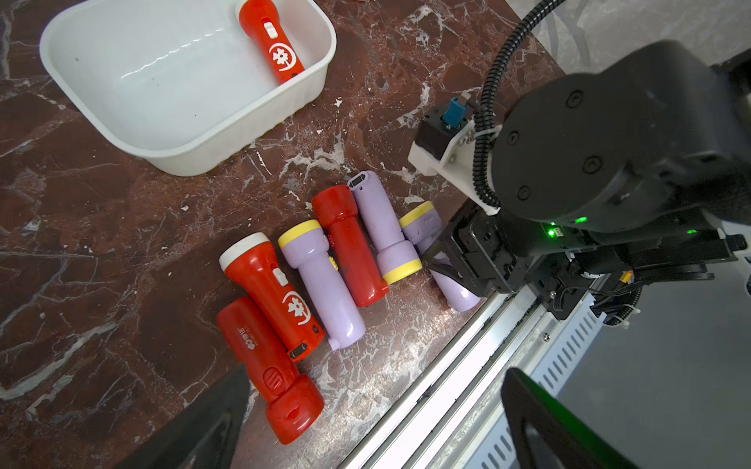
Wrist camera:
Forward distance along the approach axis, fingertips to the plain red flashlight @ x=350, y=243?
[A] 0.18 metres
[B] 0.34 metres
[C] 0.64 metres
[D] 0.09 metres
[A]
How far is the aluminium rail @ x=447, y=365 from where the fingertips are?
[A] 0.58 metres
[B] 0.24 metres
[C] 0.90 metres
[D] 0.38 metres
[B]
By how much, and which way, is the plain red flashlight @ x=350, y=243 off to the side of the gripper?
[A] 0.02 metres to the right
[B] 0.02 metres to the left
[B]
